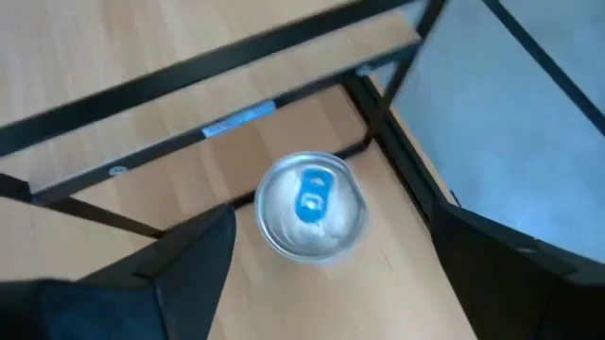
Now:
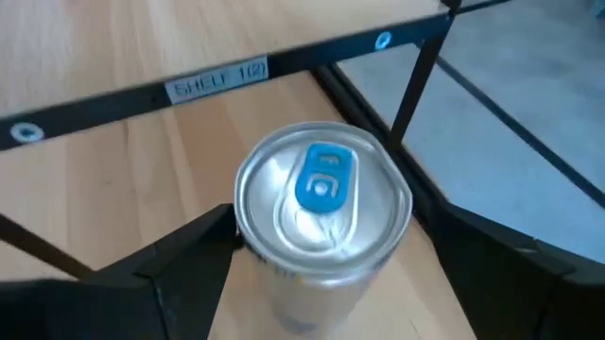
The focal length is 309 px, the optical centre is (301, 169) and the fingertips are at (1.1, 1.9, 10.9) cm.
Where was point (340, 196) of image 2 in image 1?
[324, 208]
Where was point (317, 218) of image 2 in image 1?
[309, 225]
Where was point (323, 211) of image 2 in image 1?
[313, 221]
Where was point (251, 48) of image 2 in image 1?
[262, 94]
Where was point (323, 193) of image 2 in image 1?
[313, 207]
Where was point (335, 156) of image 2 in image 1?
[320, 178]
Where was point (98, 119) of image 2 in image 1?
[160, 153]
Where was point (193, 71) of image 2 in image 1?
[219, 118]
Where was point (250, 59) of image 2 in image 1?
[260, 102]
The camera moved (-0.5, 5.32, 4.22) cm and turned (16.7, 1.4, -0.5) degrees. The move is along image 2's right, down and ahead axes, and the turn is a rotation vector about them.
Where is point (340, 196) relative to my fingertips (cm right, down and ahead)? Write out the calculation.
In image 1: (324, 208)
Lens distortion: small
Without the rotation = (324, 208) rotated by (-16.7, -1.4, 0.5) degrees = (317, 306)
Shift in y = 306 − 196 = 110 px
Pixels from centre = 306 − 169 = 137 px
Depth = (focal length × move down − pixels from centre × move ahead) / shift = (309 × 5.32 − 137 × 4.22) / 110 = (1643.88 − 578.14) / 110 = 1065.74 / 110 = 9.7 cm
Right of the camera = (x − centre x) × depth / focal length = (340 − 301) × 9.7 / 309 = 1.2 cm
Down from the camera = (y − centre y) × depth / focal length = (196 − 169) × 9.7 / 309 = 0.8 cm
Offset = (right, down, depth) − fingertips = (1.2, 0.8, 9.7) − (1.1, 1.9, 10.9) = (0.1, -1.1, -1.2) cm
Would closing now pinch that exact spot? maybe
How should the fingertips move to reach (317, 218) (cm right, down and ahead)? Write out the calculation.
In image 1: (309, 225)
Lens distortion: small
Without the rotation = (309, 225) rotated by (-16.7, -1.4, 0.5) degrees = (301, 326)
Shift in y = 326 − 218 = 108 px
Pixels from centre = 326 − 169 = 157 px
Depth = (focal length × move down − pixels from centre × move ahead) / shift = (309 × 5.32 − 157 × 4.22) / 108 = (1643.88 − 662.54) / 108 = 981.34 / 108 = 9.1 cm
Right of the camera = (x − centre x) × depth / focal length = (317 − 301) × 9.1 / 309 = 0.5 cm
Down from the camera = (y − centre y) × depth / focal length = (218 − 169) × 9.1 / 309 = 1.4 cm
Offset = (right, down, depth) − fingertips = (0.5, 1.4, 9.1) − (1.1, 1.9, 10.9) = (-0.6, -0.5, -1.8) cm
Would closing now pinch that exact spot? maybe
